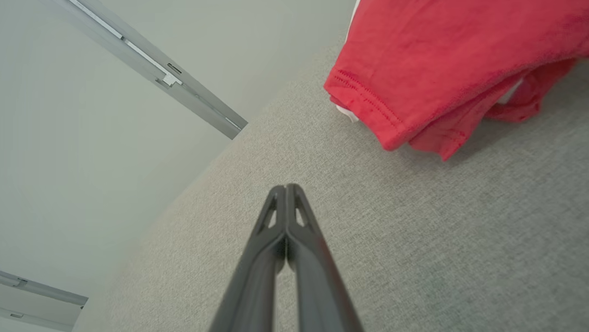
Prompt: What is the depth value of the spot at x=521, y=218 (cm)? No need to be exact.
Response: 13 centimeters

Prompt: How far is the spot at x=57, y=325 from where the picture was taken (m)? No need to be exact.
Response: 0.79 meters

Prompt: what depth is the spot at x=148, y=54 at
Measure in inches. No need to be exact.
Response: 23 inches

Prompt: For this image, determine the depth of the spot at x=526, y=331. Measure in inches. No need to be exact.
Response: 4 inches

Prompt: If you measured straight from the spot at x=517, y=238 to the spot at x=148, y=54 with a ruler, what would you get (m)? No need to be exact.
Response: 0.69 meters

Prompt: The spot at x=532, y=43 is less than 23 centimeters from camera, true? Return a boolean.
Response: true

